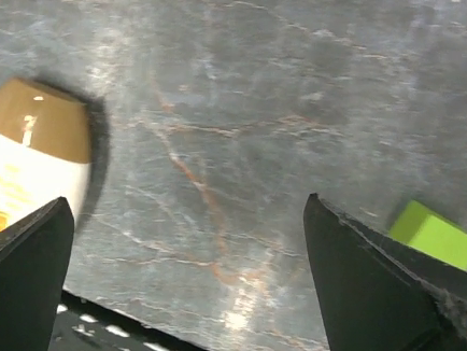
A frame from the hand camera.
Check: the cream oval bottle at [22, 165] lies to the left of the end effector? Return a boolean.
True
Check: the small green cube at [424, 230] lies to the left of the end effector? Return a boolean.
False
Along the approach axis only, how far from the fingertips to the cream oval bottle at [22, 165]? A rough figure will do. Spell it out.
Four centimetres
